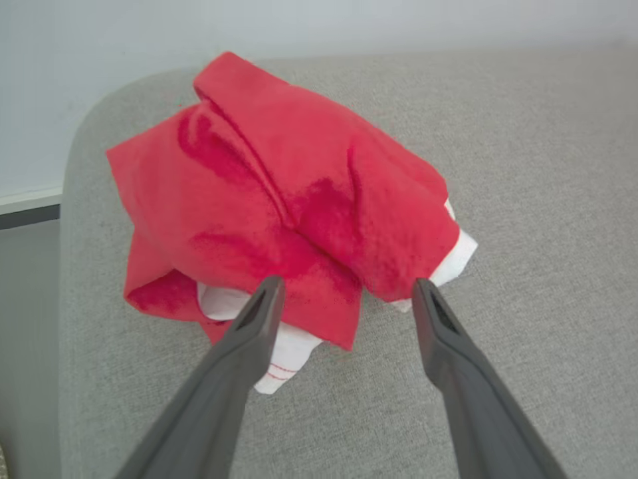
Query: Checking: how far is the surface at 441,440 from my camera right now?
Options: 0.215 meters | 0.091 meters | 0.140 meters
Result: 0.140 meters
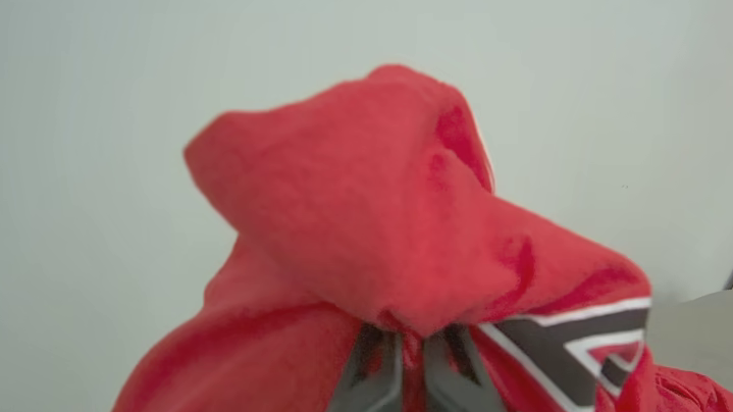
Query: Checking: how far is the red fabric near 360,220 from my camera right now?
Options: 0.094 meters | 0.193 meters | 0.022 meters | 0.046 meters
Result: 0.094 meters
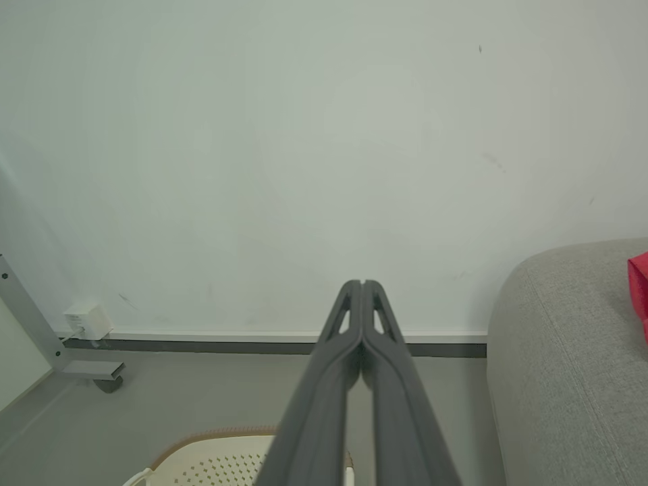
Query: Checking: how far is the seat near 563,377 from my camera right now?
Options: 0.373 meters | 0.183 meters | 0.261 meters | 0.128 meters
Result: 0.261 meters
